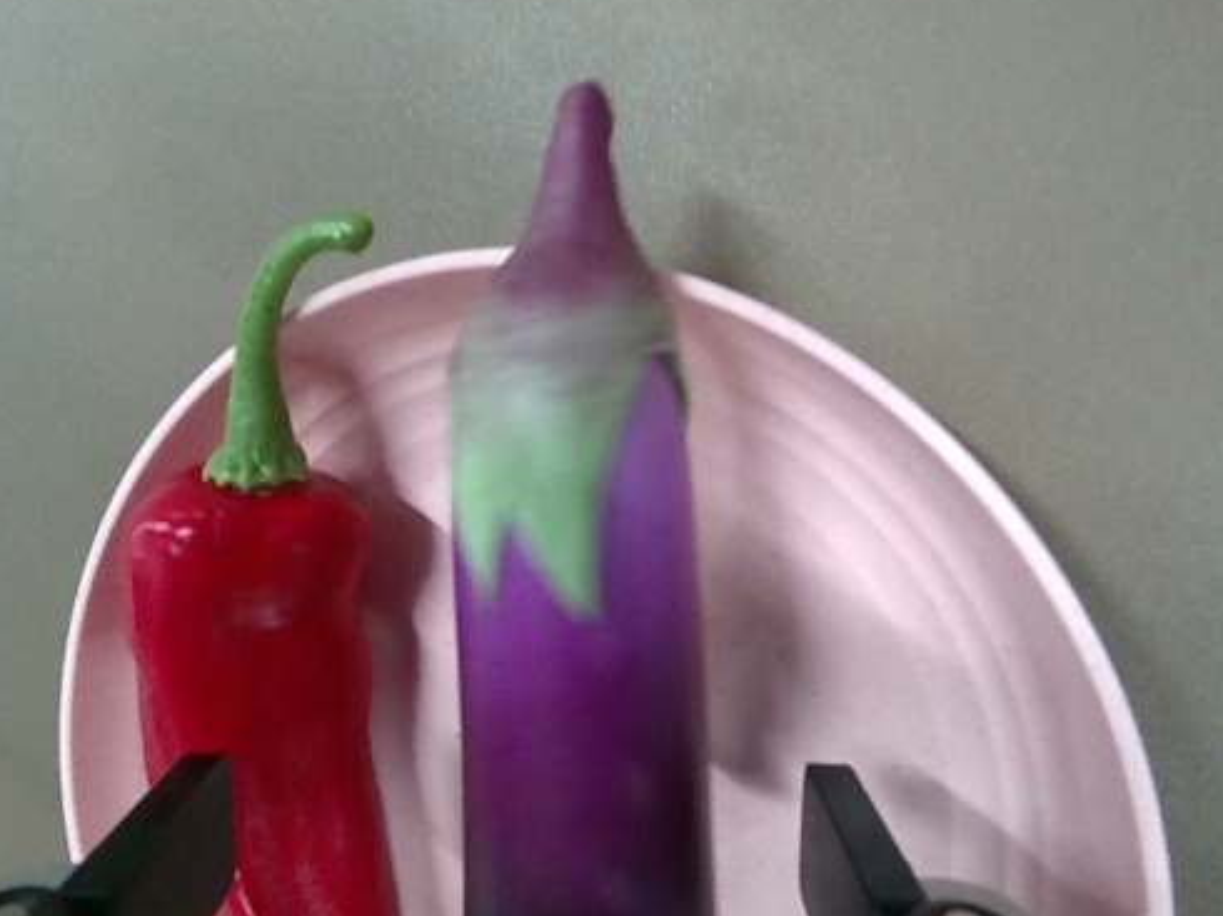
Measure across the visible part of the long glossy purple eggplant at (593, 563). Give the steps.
Physical size ≈ 3.4 cm
Opposite edges: (457, 566), (694, 561)
Size in the image = √((694 - 457)² + (566 - 561)²) = 237 px
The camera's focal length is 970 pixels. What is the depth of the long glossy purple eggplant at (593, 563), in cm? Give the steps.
Distance = focal length · physical size / size in the image = 970 · 3.4 / 237 = 13.9 cm
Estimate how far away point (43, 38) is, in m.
0.226
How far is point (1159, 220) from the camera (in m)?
0.147
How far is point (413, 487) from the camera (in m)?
0.191
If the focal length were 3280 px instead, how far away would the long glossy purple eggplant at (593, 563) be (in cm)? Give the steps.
Distance = focal length · physical size / size in the image = 3280 · 3.4 / 237 = 47.1 cm
